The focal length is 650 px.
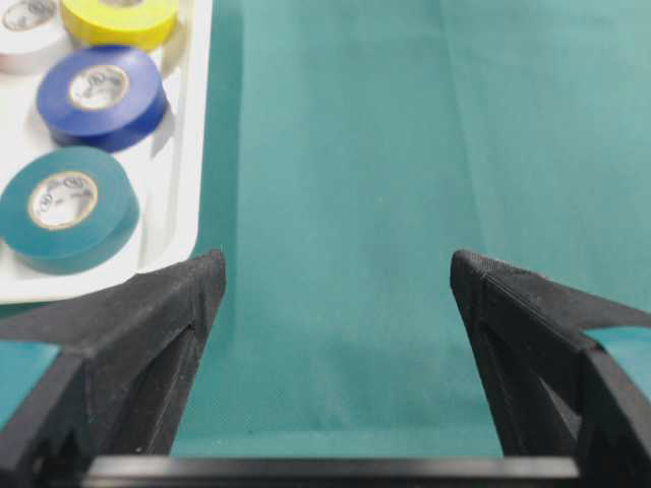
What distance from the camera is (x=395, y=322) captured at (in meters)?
0.321

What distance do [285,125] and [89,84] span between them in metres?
0.123

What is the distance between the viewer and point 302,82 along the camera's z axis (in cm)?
41.0

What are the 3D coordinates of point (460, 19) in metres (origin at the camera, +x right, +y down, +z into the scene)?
(0.098, -0.147, 0.433)

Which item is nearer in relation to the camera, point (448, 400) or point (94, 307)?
point (94, 307)

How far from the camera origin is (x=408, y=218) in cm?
35.3

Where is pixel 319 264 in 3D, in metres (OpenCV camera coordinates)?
(0.003, 0.013, 0.341)

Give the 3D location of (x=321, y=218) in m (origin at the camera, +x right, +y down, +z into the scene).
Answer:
(0.004, -0.012, 0.356)

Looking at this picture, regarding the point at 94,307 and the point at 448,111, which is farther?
the point at 448,111

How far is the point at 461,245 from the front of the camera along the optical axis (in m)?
0.342

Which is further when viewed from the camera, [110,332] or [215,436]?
[215,436]

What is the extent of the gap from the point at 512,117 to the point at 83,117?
253mm

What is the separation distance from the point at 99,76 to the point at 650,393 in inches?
14.92

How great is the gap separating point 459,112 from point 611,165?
92 mm

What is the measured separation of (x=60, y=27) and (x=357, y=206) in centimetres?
23.3

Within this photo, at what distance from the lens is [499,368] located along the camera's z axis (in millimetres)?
137

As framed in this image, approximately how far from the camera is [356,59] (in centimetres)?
41.9

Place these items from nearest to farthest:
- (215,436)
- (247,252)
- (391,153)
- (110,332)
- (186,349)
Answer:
(110,332) → (186,349) → (215,436) → (247,252) → (391,153)

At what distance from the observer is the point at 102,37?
40.5cm

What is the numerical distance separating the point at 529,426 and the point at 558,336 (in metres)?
0.029

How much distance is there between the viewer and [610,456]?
0.297 feet

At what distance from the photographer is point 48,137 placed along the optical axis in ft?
1.303

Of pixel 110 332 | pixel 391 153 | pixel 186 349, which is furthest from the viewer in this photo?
pixel 391 153
